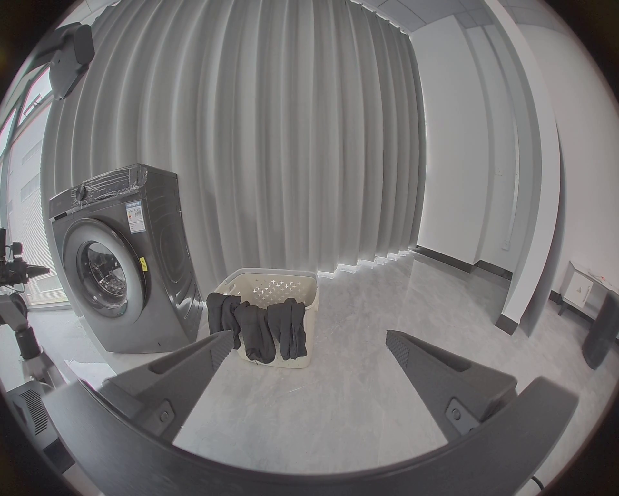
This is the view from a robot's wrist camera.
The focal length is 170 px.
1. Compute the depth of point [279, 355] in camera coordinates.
56.1 cm.
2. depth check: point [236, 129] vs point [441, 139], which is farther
Point [441, 139].
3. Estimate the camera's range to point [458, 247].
137.1 cm.
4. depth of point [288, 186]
102.2 cm.
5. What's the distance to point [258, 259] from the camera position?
109.8 cm.
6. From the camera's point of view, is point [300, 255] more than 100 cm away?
Yep.
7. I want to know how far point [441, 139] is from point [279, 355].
227.1 cm.
